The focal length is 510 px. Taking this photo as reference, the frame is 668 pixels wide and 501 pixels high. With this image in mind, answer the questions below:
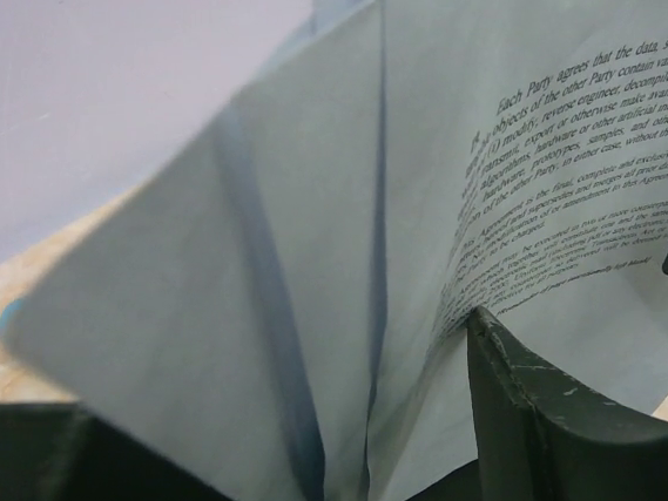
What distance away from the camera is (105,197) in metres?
0.53

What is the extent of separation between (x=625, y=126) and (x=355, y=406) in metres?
0.10

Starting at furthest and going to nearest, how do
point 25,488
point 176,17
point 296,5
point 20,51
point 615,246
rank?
1. point 296,5
2. point 176,17
3. point 20,51
4. point 615,246
5. point 25,488

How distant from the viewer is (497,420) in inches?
3.66

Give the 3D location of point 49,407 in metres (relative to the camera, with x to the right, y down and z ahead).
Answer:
(-0.019, 0.011, 0.037)

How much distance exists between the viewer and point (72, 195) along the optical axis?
1.684 feet

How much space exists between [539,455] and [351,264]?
52mm

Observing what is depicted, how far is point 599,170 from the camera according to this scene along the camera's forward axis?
0.425ft

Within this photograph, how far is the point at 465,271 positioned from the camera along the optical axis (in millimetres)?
129

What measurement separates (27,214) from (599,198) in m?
0.49

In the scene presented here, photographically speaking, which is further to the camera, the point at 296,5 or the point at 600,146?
the point at 296,5

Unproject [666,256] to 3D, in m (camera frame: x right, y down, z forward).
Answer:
(0.108, 0.002, 0.152)

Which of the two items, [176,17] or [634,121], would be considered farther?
[176,17]

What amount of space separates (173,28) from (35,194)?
0.657 ft

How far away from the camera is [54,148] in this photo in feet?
1.59

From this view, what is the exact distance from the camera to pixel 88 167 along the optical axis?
51.5 centimetres

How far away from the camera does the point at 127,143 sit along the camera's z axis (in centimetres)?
53.5

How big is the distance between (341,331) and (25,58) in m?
0.45

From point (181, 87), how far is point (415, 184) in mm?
508

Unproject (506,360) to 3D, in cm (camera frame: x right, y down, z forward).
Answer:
(3.4, 2.2, 9.6)

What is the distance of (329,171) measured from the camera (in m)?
0.09

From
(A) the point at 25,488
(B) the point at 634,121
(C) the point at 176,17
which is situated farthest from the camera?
(C) the point at 176,17

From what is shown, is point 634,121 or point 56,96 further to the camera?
point 56,96
